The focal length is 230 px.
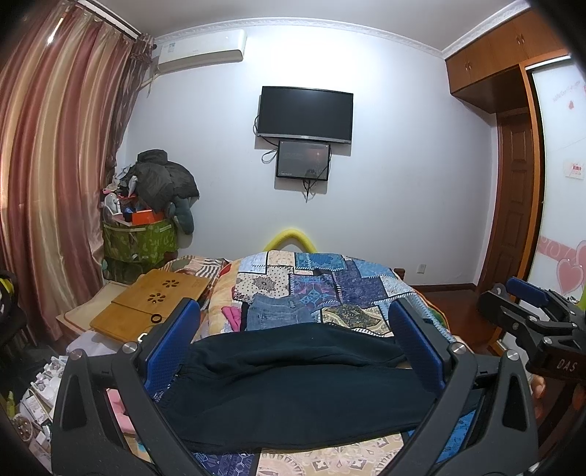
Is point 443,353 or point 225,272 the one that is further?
point 225,272

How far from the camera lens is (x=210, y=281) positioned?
37.55 inches

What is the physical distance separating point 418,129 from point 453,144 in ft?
1.357

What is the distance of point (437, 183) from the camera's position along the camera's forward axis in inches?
65.76

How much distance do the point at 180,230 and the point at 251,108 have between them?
3.786 feet

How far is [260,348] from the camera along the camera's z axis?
1.493ft

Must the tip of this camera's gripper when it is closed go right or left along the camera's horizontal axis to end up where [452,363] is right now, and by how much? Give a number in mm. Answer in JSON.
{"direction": "right", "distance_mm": 60}

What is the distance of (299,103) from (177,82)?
44.08 inches

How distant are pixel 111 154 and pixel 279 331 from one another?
1.965 m

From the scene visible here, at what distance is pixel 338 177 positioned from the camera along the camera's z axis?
1679mm

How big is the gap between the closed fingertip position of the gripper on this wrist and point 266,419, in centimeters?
27.9

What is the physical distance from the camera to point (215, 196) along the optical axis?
172.2 cm

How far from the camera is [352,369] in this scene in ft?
1.261

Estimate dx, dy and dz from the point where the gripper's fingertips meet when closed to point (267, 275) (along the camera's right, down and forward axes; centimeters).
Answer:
(-11.3, 13.5, 81.4)

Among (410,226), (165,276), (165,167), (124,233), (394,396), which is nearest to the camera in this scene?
(394,396)

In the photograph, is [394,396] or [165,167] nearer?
[394,396]

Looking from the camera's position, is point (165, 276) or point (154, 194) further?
point (154, 194)

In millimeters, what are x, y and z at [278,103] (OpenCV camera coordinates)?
(-111, -981, 1465)

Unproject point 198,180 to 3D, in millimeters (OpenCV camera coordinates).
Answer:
(-779, -453, 1686)

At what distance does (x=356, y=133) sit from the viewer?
1.583m

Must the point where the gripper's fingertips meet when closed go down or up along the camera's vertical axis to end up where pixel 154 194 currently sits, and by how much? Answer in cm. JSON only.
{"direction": "up", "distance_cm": 32.2}

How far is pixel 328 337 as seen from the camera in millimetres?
517

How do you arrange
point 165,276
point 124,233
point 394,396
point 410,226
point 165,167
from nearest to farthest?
1. point 394,396
2. point 165,276
3. point 124,233
4. point 165,167
5. point 410,226

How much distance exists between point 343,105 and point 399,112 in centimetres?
51.0

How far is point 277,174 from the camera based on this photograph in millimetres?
1619

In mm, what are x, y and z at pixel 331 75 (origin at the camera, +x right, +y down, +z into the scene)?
(301, -1282, 1451)

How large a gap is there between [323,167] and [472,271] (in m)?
2.010
